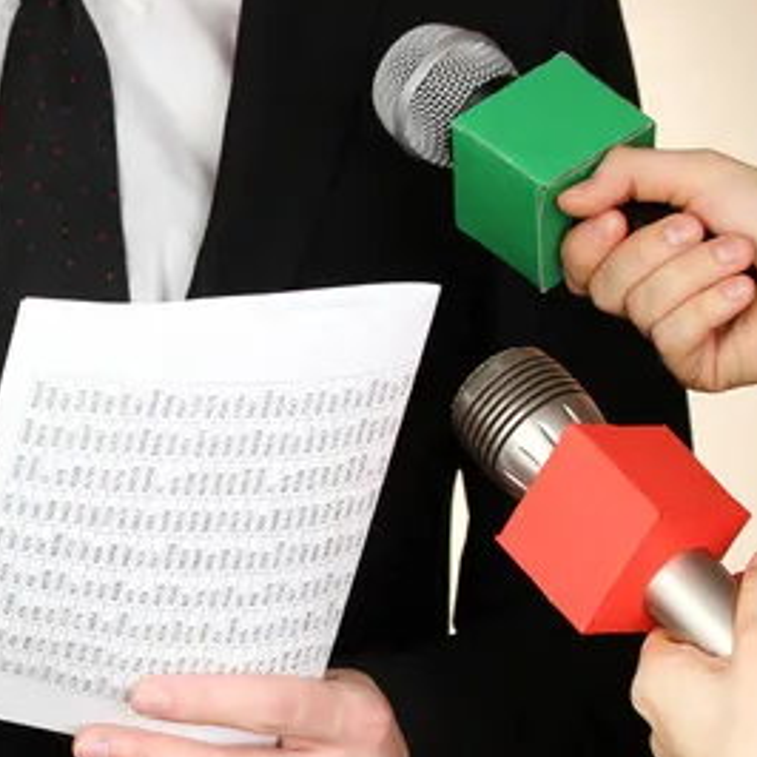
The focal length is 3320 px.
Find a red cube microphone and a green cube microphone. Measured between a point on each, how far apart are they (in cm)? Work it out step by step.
Red cube microphone: at (601, 505), depth: about 111.4 cm
Green cube microphone: at (507, 138), depth: about 119.0 cm
Offset in the image plane: about 13.2 cm
Depth offset = 119.0 - 111.4 = 7.6 cm
Distance = sqrt(offset in the image plane^2 + depth offset^2) = sqrt(13.2^2 + 7.6^2) = 15.2 cm
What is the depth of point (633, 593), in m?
1.118
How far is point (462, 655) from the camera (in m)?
1.331
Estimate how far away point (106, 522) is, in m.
1.212
